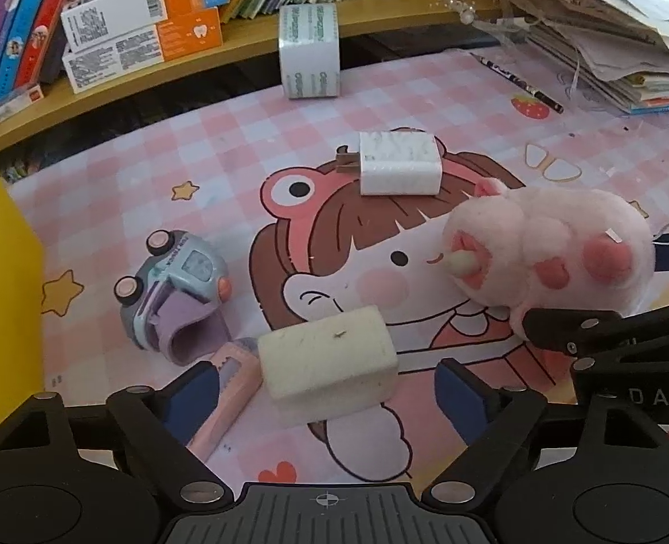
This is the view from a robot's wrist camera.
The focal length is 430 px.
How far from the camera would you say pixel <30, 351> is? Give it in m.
Maybe 0.19m.
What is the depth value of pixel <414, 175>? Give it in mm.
253mm.
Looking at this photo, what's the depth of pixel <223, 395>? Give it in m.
Roughly 0.18m from the viewpoint.
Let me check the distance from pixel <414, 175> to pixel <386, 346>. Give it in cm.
Somewhere around 13cm.
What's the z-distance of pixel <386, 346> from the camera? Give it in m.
The camera is 0.16m from pixel <386, 346>.
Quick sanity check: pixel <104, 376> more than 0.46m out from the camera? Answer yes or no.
No
